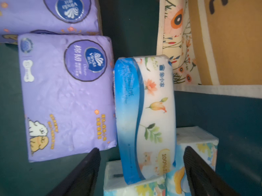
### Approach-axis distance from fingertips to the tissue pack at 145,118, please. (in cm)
roughly 3.3 centimeters

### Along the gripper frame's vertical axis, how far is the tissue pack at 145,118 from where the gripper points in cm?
up by 1.3 centimeters

